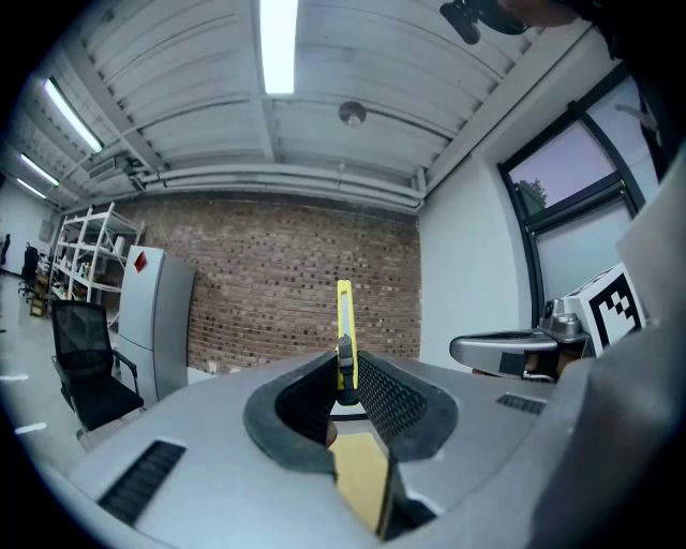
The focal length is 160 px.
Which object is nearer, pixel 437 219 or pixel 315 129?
pixel 315 129

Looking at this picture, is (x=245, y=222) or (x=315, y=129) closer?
(x=315, y=129)

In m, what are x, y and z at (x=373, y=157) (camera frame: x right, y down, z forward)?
(0.319, -1.304, 1.591)

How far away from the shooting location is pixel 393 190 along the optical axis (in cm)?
158.1

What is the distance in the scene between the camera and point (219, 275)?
1.469 m

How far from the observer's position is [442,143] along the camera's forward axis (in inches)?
49.51

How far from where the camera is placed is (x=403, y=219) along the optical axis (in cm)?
202.4

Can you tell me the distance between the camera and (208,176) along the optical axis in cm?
134.4

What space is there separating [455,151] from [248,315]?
8.590 ft

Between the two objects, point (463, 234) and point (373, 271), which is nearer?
point (463, 234)

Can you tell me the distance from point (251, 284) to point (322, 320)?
0.815 meters

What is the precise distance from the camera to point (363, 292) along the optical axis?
173.2cm

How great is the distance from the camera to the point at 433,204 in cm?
173.3

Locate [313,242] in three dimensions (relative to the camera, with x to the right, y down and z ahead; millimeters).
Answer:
(-347, -324, 1737)

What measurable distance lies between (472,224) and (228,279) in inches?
94.45

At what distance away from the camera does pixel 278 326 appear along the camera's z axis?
150.2 cm

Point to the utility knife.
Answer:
(343,323)

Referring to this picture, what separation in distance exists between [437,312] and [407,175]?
5.510ft
